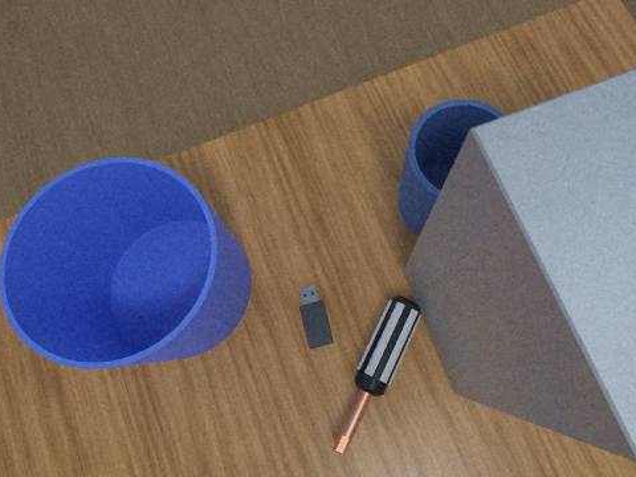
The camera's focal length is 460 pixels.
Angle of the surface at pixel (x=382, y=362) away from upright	83°
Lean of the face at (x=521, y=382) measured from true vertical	0°
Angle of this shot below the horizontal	74°
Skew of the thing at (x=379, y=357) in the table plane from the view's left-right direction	63°
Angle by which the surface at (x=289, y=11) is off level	0°
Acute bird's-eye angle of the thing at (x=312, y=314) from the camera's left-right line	76°
